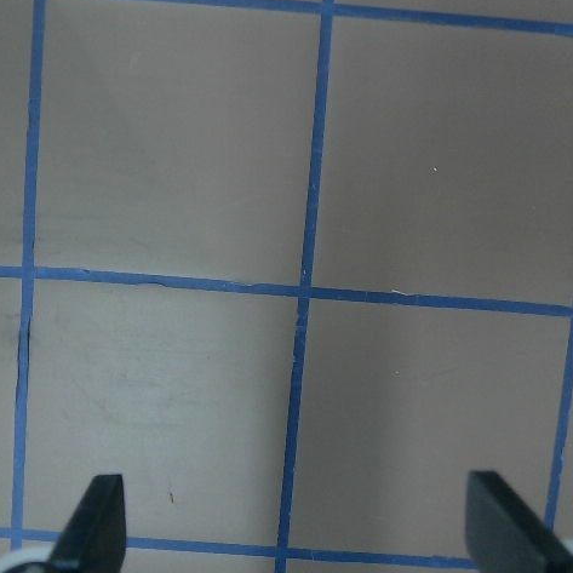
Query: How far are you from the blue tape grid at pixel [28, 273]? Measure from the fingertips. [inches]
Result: 15.4
